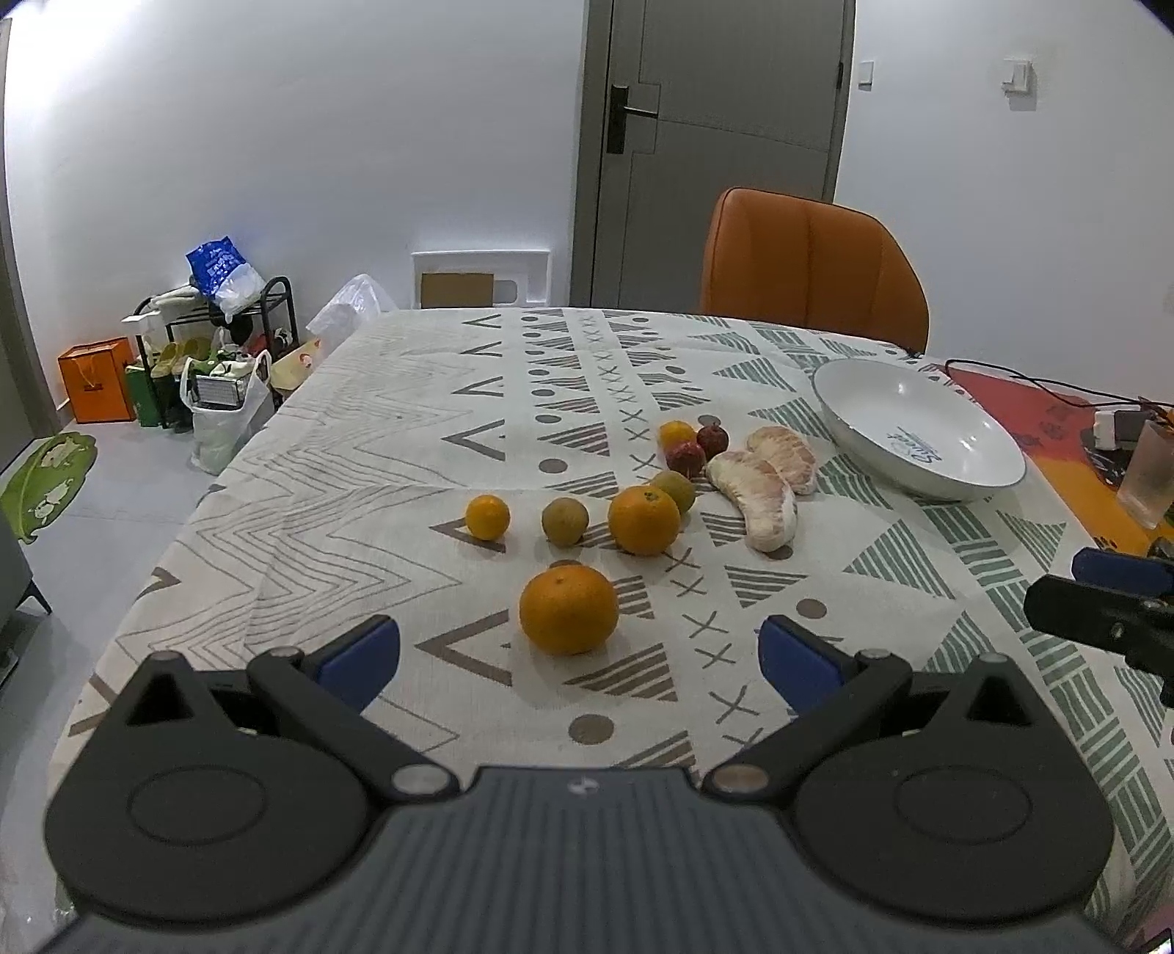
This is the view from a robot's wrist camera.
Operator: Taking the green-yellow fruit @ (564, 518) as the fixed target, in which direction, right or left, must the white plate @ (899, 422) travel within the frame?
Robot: left
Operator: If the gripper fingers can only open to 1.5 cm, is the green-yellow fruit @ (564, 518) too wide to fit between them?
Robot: yes
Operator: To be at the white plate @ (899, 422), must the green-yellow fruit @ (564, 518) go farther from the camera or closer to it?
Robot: farther
